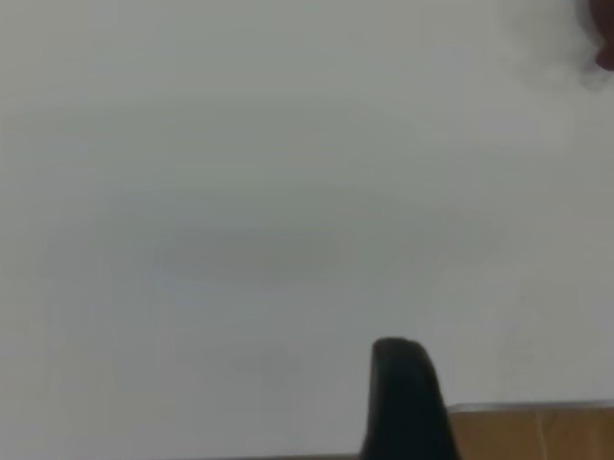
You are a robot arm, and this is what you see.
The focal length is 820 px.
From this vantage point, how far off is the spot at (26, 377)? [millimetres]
approx. 458 mm
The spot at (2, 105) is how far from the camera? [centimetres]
approx. 52.4 cm
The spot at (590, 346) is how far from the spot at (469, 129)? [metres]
approx. 0.152 m
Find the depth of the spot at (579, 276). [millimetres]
approx. 498 mm
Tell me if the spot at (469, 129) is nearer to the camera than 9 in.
no
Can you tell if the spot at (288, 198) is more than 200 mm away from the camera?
yes
